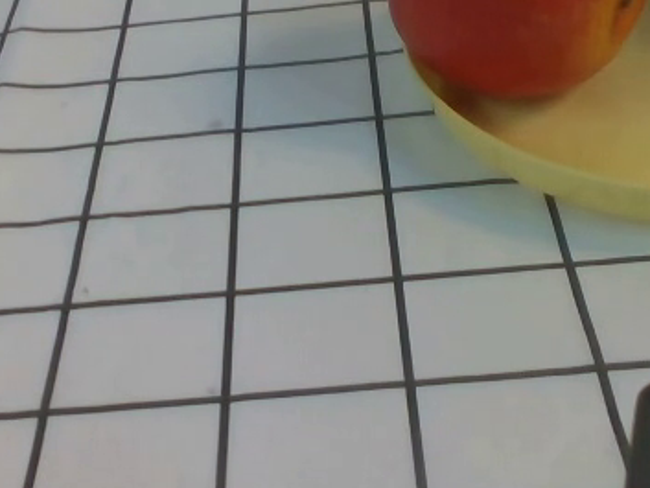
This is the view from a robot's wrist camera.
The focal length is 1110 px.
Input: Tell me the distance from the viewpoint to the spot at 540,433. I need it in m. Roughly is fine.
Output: I'd say 0.27 meters.
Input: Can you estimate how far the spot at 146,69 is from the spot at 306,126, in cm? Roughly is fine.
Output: Somewhere around 8 centimeters.
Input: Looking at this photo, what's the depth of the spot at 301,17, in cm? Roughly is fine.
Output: Close to 43 centimeters.
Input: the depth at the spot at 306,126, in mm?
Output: Maybe 378 millimeters.
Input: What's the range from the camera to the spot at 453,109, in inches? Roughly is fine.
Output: Roughly 14 inches.
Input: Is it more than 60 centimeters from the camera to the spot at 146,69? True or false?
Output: False
